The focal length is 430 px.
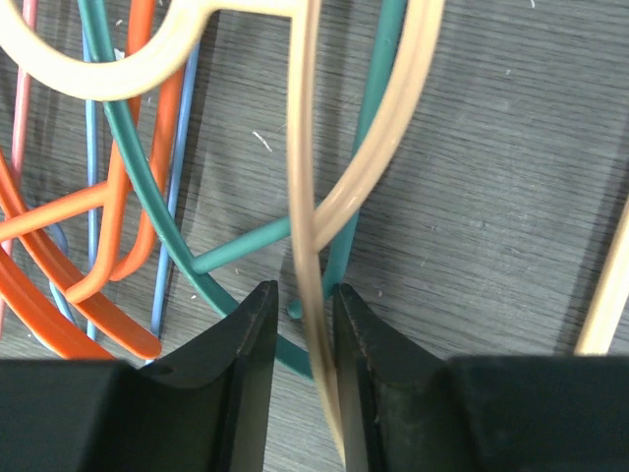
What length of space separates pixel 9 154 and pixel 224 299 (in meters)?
0.117

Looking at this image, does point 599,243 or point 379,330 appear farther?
point 599,243

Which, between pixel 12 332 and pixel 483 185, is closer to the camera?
pixel 483 185

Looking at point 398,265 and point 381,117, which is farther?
point 398,265

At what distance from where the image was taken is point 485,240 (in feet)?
0.470

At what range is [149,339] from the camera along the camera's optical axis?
17.1 centimetres

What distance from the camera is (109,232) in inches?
5.71

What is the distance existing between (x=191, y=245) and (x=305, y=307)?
0.197 feet

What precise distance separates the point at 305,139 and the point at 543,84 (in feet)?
0.247

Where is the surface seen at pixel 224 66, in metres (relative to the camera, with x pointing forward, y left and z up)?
(0.150, 0.032, 0.060)

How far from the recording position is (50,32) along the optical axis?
0.163 metres

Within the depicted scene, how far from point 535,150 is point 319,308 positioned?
84 millimetres

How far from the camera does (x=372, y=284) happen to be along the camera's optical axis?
155mm

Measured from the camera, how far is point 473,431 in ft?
0.109

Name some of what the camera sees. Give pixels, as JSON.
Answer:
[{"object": "teal hanger", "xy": [153, 205]}, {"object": "cream hanger", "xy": [303, 196]}]

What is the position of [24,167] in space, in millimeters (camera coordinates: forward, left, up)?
(179, 124, 29)

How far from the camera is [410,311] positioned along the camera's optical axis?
6.07 inches

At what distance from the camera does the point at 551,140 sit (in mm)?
132
